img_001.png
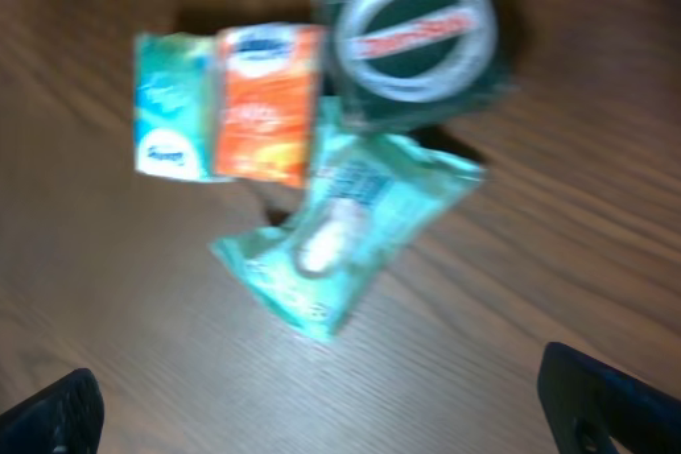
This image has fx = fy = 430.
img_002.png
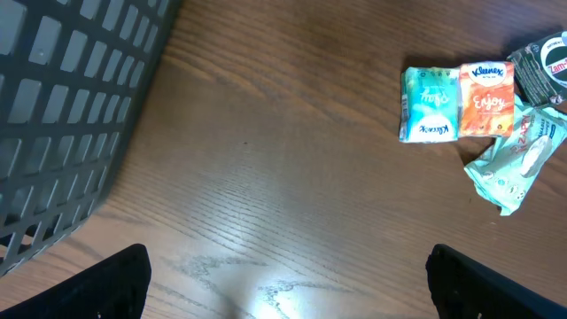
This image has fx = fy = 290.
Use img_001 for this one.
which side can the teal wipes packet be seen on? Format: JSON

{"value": "left"}

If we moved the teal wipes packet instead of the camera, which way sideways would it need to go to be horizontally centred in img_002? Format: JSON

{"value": "left"}

